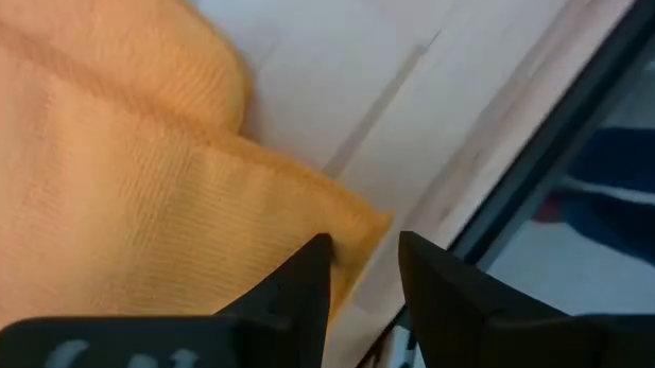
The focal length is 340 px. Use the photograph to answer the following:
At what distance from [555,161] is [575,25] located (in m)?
0.054

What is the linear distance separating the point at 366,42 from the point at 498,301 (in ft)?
0.328

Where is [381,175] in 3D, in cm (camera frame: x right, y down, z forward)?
(2.2, -0.3, 14.0)

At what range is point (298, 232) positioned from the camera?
11.6 centimetres

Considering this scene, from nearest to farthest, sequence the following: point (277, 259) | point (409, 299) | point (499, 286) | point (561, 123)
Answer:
point (499, 286) < point (409, 299) < point (277, 259) < point (561, 123)

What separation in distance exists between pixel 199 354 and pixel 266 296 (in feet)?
0.097

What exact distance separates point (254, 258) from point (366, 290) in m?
0.057

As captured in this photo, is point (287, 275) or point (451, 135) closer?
point (287, 275)

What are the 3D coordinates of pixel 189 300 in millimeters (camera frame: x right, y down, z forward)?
(-48, 40, 118)

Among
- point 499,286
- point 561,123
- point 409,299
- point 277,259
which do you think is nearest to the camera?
point 499,286

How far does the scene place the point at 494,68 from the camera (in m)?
0.134

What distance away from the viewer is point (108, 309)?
11.7 cm

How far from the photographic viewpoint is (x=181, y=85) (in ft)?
0.357

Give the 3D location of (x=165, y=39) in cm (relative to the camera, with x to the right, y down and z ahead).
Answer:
(-5.1, -4.5, 10.7)

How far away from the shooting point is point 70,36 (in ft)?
0.348

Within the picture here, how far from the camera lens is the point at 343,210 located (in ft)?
0.382

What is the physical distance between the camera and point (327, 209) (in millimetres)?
116

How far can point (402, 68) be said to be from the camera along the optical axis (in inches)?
5.15

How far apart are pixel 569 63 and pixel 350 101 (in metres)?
0.090

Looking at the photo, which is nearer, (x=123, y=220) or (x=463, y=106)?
(x=123, y=220)

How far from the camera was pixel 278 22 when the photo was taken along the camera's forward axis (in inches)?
4.82

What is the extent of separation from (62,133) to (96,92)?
0.018 m
